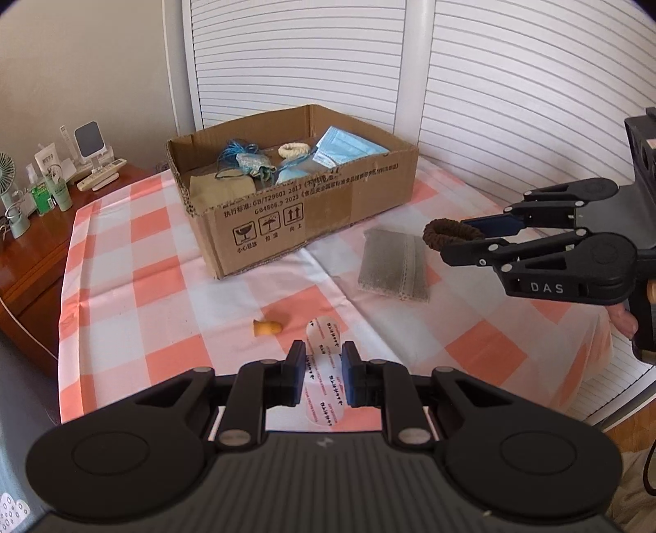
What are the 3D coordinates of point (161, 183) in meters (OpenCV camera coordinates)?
(-0.257, -0.145, 0.419)

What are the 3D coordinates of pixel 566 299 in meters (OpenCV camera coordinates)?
(0.134, 0.013, 0.129)

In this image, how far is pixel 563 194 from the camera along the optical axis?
0.175m

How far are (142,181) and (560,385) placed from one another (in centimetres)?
61.7

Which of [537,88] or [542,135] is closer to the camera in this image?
[537,88]

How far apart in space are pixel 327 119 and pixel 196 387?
1.535ft

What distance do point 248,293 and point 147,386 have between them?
0.408ft

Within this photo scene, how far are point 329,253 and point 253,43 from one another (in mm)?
671

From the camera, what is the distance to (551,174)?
38.6 centimetres

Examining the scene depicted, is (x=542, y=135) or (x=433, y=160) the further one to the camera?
(x=433, y=160)

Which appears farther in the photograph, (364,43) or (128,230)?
(364,43)

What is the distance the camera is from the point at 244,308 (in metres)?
0.261

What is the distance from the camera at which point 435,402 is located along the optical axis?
0.087 m

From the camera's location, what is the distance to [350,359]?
0.386ft

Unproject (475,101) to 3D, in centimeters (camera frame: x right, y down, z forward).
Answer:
(25.1, -28.8, 40.0)

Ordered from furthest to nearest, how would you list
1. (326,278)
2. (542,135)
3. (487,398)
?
(542,135)
(326,278)
(487,398)

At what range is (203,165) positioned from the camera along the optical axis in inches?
16.90

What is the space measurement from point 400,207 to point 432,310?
15.8 cm

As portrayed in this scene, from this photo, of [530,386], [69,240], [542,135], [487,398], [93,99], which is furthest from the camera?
[93,99]

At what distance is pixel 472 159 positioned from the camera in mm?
470

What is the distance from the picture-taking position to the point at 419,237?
320 mm

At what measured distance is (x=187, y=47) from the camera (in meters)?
0.715

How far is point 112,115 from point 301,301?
0.923m
